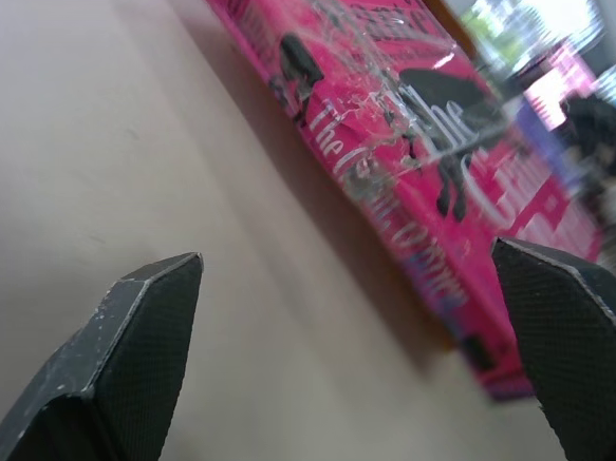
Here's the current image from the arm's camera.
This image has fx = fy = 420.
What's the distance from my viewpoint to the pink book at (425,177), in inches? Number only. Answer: 6.5
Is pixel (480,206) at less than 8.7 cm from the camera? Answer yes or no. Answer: no
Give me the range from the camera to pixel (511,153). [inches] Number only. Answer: 9.1
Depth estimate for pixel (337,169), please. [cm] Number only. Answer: 16.1
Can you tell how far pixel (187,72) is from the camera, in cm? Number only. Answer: 17.6
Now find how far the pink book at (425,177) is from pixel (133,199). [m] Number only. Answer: 0.107
